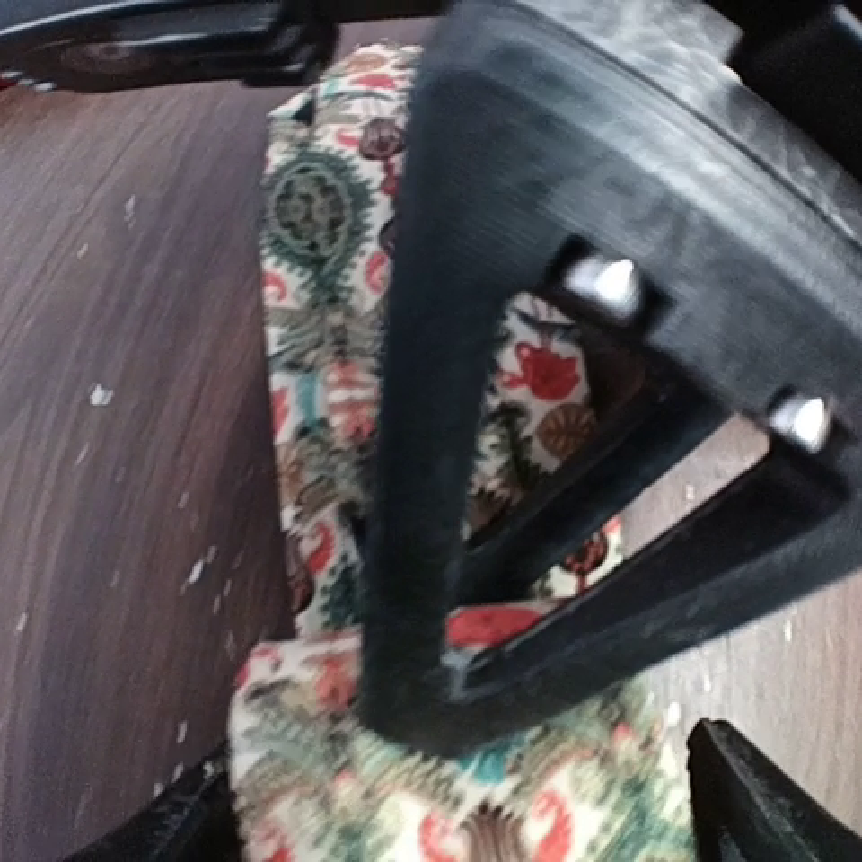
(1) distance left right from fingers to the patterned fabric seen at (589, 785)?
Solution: Right 0.015 m.
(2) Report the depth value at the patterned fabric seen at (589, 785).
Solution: ~0.072 m.
